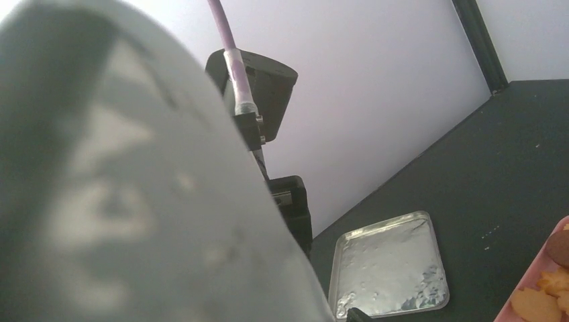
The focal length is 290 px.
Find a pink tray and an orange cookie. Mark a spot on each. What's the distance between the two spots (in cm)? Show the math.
Pink tray: at (542, 264), depth ~ 33.9 cm
Orange cookie: at (553, 281), depth ~ 31.4 cm
Difference in the image plane ~ 1.4 cm
Depth difference = 33.9 - 31.4 = 2.5 cm
Straight-line distance = sqrt(difference in the image plane**2 + depth difference**2) = sqrt(1.4**2 + 2.5**2) = 2.9 cm
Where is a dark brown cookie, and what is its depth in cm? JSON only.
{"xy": [557, 241], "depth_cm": 33.2}
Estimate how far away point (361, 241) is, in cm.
55.9
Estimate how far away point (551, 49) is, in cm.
58.6
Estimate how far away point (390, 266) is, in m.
0.472
